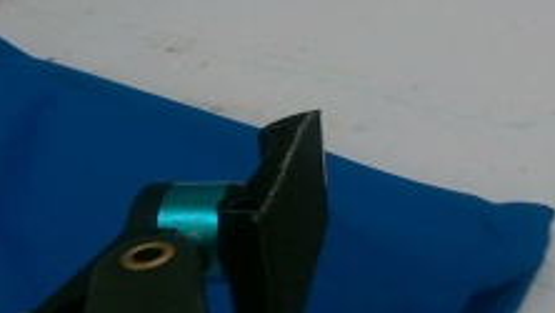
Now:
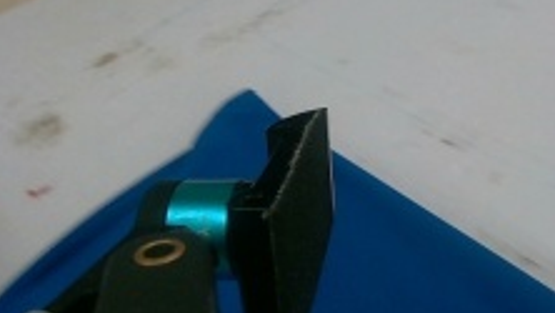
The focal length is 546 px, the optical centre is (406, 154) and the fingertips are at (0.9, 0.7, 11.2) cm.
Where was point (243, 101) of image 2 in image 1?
out of view
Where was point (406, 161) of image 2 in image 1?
[134, 66]
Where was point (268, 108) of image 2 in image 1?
[11, 46]
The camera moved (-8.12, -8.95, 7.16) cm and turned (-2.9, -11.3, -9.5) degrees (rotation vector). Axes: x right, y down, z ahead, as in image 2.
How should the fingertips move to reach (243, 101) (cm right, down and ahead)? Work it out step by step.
In image 1: out of view, so can't triangulate
Estimated depth ≈ 28.5 cm
Right of the camera = (x − centre x) × depth ÷ focal length = (243 − 406) × 28.5 ÷ 546 = -8.5 cm
Down from the camera = (y − centre y) × depth ÷ focal length = (101 − 154) × 28.5 ÷ 546 = -2.8 cm
Offset = (right, down, depth) − fingertips = (-8.5, -2.8, 28.5) − (0.9, 0.7, 11.2) = (-9.4, -3.5, 17.3) cm
Would closing now pinch that exact spot? no
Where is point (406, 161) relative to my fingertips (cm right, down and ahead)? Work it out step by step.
In image 1: (134, 66)
Lens distortion: small
Without the rotation = (134, 66) rotated by (2.9, 11.3, 9.5) degrees = (274, 12)
Disparity in y = 12 − 161 = -149 px
Pixels from centre = 12 − 154 = -142 px
Depth = (focal length × move down − pixels from centre × move ahead) ÷ disparity = (546 × (-8.95) − (-142) × 7.16) ÷ (-149) = (-4886.7 − (-1016.72)) ÷ (-149) = -3869.98 ÷ (-149) = 26.0 cm
Right of the camera = (x − centre x) × depth ÷ focal length = (406 − 406) × 26.0 ÷ 546 = 0.0 cm
Down from the camera = (y − centre y) × depth ÷ focal length = (161 − 154) × 26.0 ÷ 546 = 0.3 cm
Offset = (right, down, depth) − fingertips = (0.0, 0.3, 26.0) − (0.9, 0.7, 11.2) = (-0.9, -0.4, 14.8) cm
Would closing now pinch that exact spot? no
